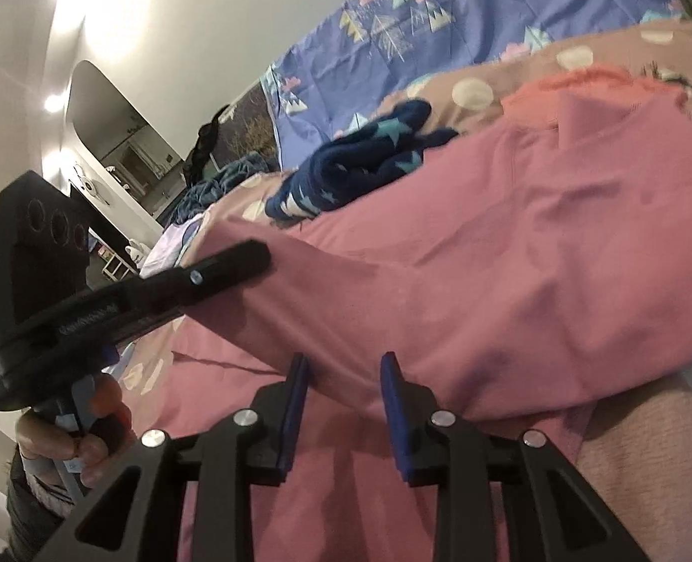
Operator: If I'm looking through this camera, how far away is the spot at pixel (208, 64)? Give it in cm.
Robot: The camera is 113.7 centimeters from the spot at pixel (208, 64).
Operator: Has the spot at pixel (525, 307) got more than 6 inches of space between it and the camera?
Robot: No.
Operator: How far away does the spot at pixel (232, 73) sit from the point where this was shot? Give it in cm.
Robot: That's 114.8 centimeters.
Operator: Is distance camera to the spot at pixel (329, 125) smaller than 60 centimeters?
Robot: No.
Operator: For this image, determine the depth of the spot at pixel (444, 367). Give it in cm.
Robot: Somewhere near 11.6 centimeters.
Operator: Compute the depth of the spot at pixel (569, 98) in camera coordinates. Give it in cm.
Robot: About 12.1 centimeters from the camera.
